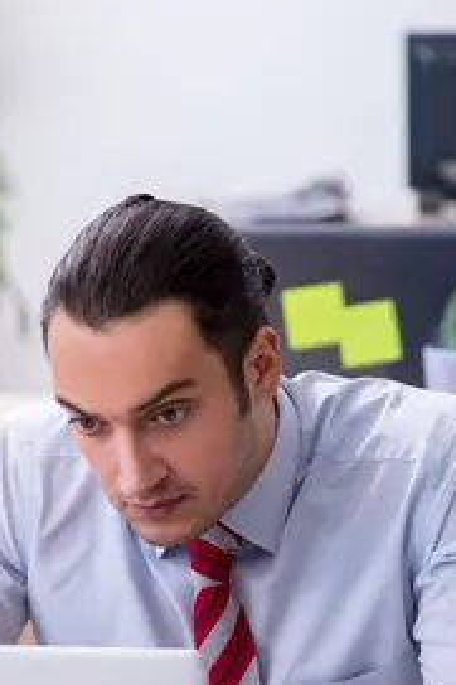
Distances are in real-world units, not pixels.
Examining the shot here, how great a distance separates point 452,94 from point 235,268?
4659 mm

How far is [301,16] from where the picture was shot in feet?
25.7

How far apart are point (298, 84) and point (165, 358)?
6.09m

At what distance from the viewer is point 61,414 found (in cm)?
214

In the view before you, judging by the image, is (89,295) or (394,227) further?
(394,227)

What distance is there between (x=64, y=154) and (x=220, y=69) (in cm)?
56

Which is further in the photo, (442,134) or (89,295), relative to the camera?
(442,134)

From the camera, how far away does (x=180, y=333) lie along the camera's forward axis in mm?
1860

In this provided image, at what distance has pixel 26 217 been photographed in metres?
7.97

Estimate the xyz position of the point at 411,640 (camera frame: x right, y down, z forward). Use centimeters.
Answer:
(15, 25, 208)

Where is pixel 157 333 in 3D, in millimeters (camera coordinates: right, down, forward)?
(-52, -7, 1849)

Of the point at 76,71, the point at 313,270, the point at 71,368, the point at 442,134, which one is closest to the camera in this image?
the point at 71,368

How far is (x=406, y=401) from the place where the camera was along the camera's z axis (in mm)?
2138

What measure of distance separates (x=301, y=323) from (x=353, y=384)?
57.2 inches

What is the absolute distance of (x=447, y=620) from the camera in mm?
1970

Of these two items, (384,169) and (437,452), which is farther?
(384,169)

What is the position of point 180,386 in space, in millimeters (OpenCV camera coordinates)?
(-35, 33, 1854)

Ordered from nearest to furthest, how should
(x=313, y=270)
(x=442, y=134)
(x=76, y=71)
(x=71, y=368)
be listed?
(x=71, y=368), (x=313, y=270), (x=442, y=134), (x=76, y=71)

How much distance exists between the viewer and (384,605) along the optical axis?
2047 millimetres

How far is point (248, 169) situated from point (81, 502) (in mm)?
5844

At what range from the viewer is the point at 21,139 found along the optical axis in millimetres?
7932

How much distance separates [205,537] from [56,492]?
14cm

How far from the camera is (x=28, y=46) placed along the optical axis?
7.86 meters
